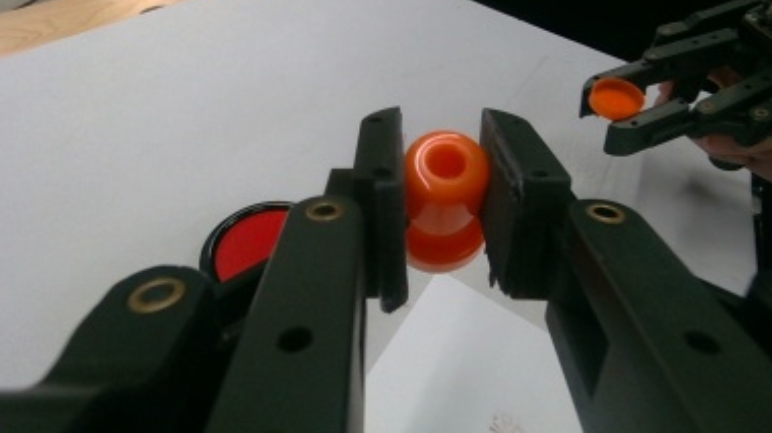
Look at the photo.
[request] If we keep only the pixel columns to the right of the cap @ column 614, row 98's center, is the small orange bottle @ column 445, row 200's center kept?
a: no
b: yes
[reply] a
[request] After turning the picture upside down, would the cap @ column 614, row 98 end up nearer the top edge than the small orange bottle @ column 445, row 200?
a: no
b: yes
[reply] a
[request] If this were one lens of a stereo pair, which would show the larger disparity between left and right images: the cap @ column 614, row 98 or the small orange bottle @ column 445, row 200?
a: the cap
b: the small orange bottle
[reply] b
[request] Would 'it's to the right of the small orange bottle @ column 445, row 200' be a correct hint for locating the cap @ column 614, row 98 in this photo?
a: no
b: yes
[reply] b
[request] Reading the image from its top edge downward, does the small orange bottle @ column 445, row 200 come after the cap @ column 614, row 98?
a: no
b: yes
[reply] b
